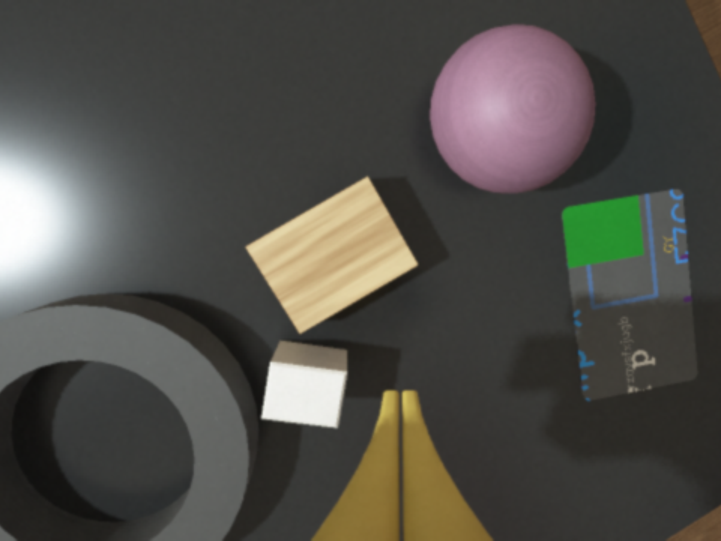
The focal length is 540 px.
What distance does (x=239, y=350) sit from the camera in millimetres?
226

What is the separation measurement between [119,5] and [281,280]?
0.117 m

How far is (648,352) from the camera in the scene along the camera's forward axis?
0.758 ft

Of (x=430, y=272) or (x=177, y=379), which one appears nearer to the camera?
(x=177, y=379)

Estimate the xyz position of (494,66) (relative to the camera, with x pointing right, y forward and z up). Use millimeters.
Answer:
(41, 164, 62)

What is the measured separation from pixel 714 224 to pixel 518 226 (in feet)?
0.288

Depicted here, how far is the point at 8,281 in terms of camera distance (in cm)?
22.0

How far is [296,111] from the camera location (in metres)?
0.215

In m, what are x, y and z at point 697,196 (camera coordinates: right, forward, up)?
(0.145, 0.224, 0.032)

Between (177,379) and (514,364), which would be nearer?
(177,379)

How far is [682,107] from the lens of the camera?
0.717 ft

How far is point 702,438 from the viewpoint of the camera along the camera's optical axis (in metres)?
0.238

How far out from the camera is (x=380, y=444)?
103 mm

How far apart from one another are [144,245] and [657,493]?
24.8 centimetres

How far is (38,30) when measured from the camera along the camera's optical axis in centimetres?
20.9

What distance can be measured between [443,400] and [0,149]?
0.197 metres
